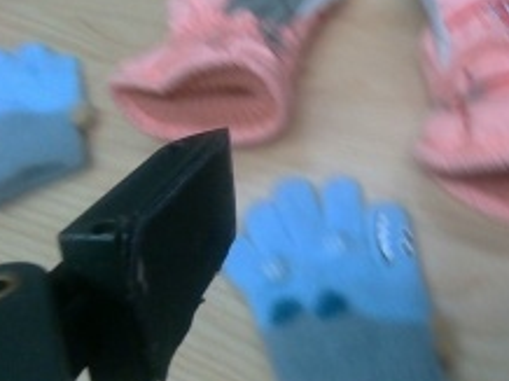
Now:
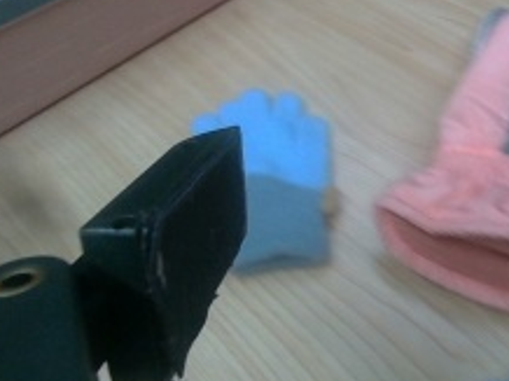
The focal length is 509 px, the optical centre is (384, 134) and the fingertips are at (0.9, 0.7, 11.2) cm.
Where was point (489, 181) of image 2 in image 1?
[210, 35]
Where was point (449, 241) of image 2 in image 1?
[183, 97]
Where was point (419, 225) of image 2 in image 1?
[149, 90]
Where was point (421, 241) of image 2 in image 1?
[162, 109]
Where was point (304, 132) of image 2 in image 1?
[50, 70]
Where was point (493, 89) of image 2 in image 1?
out of view
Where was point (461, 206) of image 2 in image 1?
[180, 58]
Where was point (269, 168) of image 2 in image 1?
[14, 106]
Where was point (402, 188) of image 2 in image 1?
[129, 65]
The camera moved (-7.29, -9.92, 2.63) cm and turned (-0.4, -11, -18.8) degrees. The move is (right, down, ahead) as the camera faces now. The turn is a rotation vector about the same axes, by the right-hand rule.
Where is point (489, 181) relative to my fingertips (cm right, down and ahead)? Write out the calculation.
Same point in image 1: (210, 35)
Lens distortion: small
With the camera's turn undone = (210, 35) rotated by (0.4, 11, 18.8) degrees = (351, 2)
Parallax in y = 2 - 181 = -179 px
Pixels from centre = 2 - 134 = -132 px
Depth = (focal length * move down - pixels from centre * move ahead) / parallax = (509 * (-9.92) - (-132) * 2.63) / (-179) = (-5049.28 - (-347.16)) / (-179) = -4702.12 / (-179) = 26.3 cm
Right of the camera = (x - centre x) * depth / focal length = (489 - 384) * 26.3 / 509 = 5.4 cm
Down from the camera = (y - centre y) * depth / focal length = (181 - 134) * 26.3 / 509 = 2.4 cm
From the fingertips = (right, down, depth) - fingertips = (5.4, 2.4, 26.3) - (0.9, 0.7, 11.2) = (4.5, 1.7, 15.1) cm
Between the fingers? no
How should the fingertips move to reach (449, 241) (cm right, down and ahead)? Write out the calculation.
Same point in image 1: (183, 97)
Lens distortion: small
With the camera's turn undone = (183, 97) rotated by (0.4, 11, 18.8) degrees = (309, 51)
Parallax in y = 51 - 241 = -190 px
Pixels from centre = 51 - 134 = -83 px
Depth = (focal length * move down - pixels from centre * move ahead) / parallax = (509 * (-9.92) - (-83) * 2.63) / (-190) = (-5049.28 - (-218.29)) / (-190) = -4830.99 / (-190) = 25.4 cm
Right of the camera = (x - centre x) * depth / focal length = (449 - 384) * 25.4 / 509 = 3.2 cm
Down from the camera = (y - centre y) * depth / focal length = (241 - 134) * 25.4 / 509 = 5.3 cm
From the fingertips = (right, down, depth) - fingertips = (3.2, 5.3, 25.4) - (0.9, 0.7, 11.2) = (2.3, 4.6, 14.2) cm
Between the fingers? no
